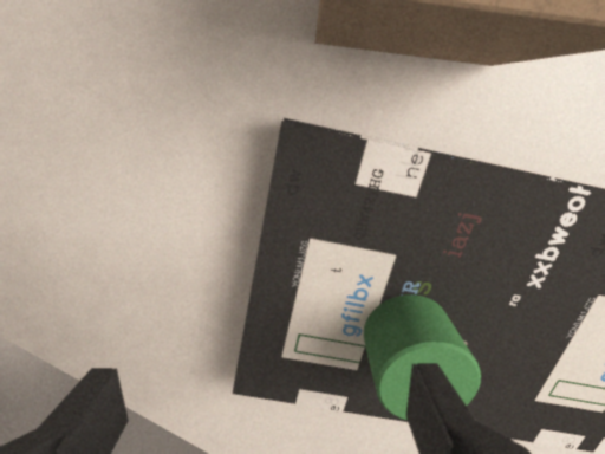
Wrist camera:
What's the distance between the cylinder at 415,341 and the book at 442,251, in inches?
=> 1.8
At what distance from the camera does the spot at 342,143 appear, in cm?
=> 14.3
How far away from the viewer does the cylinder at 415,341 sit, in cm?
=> 13.8
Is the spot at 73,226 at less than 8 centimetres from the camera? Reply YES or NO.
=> NO
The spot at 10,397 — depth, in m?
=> 1.174
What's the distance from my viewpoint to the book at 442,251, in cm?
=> 16.0
